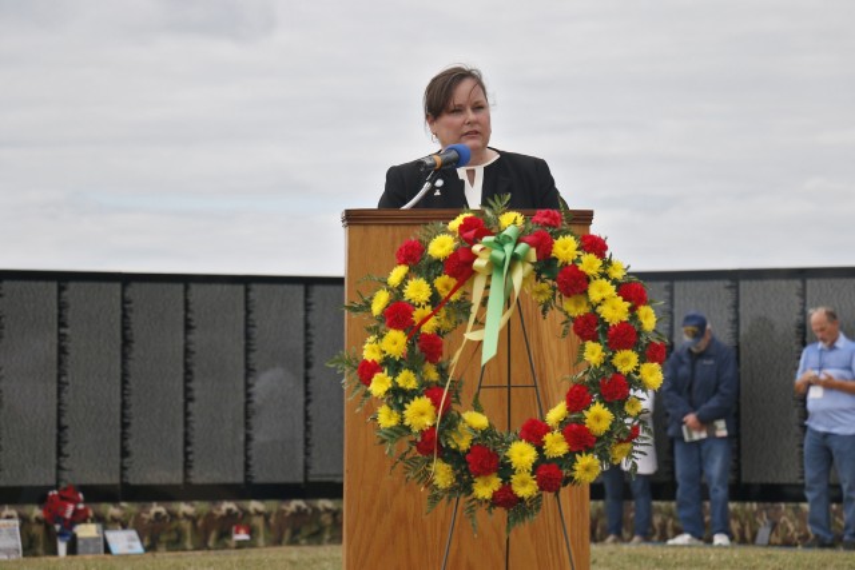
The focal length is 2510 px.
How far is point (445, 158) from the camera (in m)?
7.338
